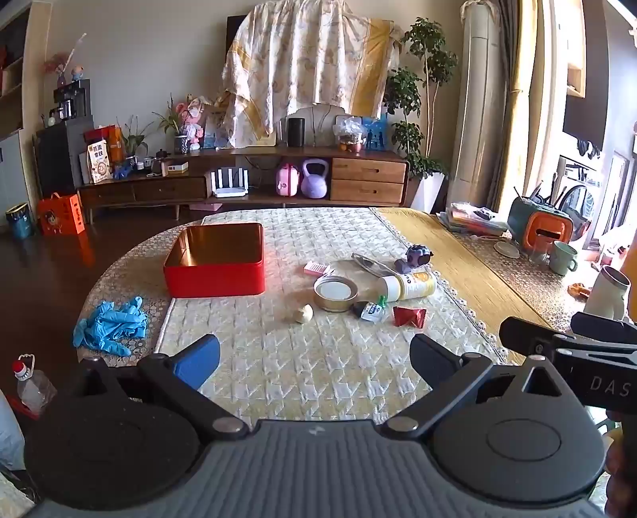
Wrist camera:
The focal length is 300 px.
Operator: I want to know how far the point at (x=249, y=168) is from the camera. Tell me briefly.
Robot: The camera is 2.09 metres from the point at (x=249, y=168).
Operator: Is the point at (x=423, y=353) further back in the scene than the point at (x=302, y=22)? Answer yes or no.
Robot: no
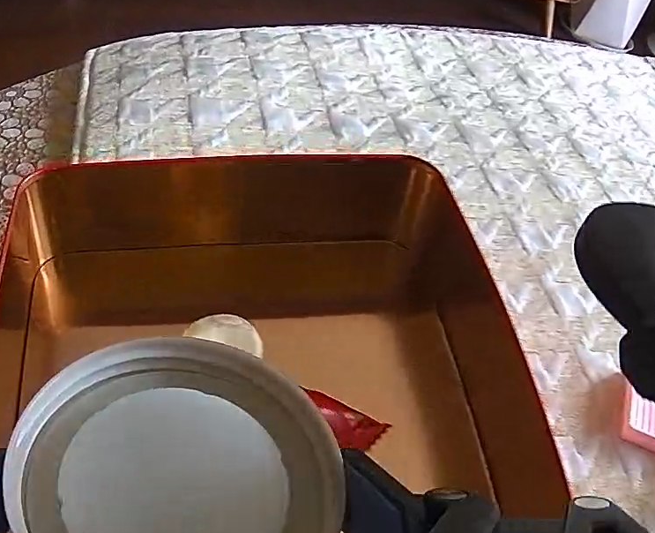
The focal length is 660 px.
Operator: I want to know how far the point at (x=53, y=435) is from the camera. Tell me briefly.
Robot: The camera is 0.13 metres from the point at (x=53, y=435).
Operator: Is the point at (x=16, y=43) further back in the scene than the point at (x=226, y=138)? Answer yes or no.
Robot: yes
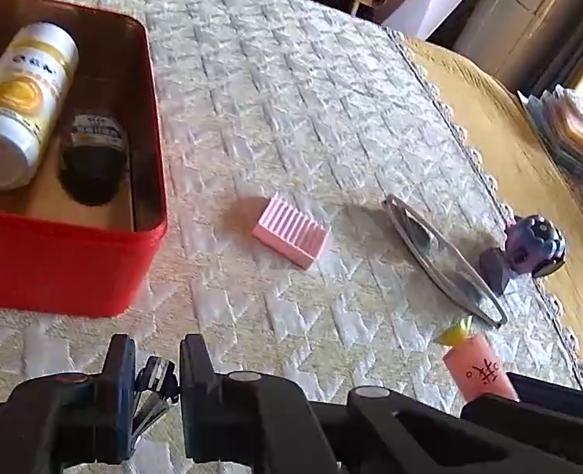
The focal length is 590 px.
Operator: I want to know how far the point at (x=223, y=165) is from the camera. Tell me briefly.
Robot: The camera is 0.38 metres from the point at (x=223, y=165).
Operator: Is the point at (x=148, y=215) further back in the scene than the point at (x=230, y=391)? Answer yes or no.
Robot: yes
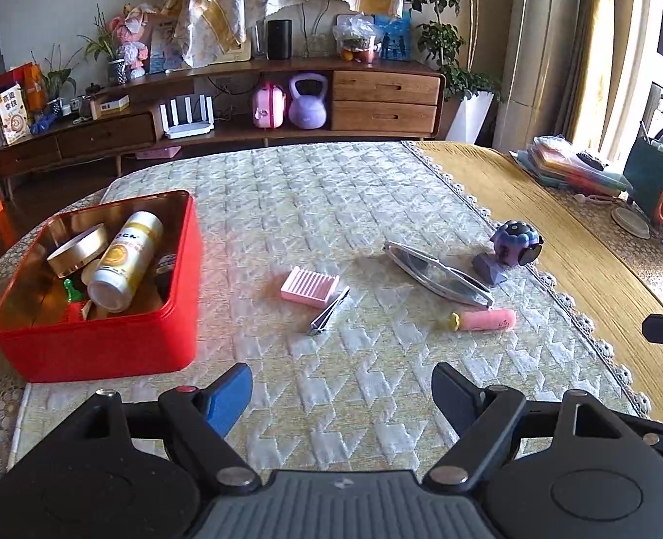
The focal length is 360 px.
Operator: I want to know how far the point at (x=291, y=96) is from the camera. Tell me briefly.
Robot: The camera is 1.52 metres from the point at (x=291, y=96).
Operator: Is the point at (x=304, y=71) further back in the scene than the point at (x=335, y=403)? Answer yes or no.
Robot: yes
